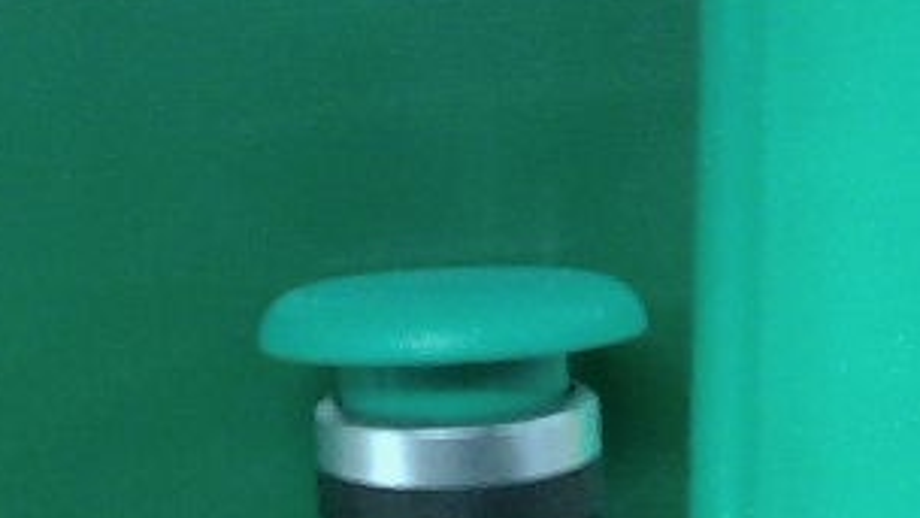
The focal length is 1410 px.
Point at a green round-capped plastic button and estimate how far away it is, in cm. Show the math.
Location: (431, 346)
Edges: (274, 355), (630, 337)
Apparent span = √((630 - 274)² + (355 - 337)²) = 356 px
True span ≈ 3.7 cm
Distance from the camera = focal length × true span / apparent span = 1410 × 3.7 / 356 = 14.7 cm
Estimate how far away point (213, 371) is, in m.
0.16
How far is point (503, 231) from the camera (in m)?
0.16
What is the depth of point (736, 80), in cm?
22.1
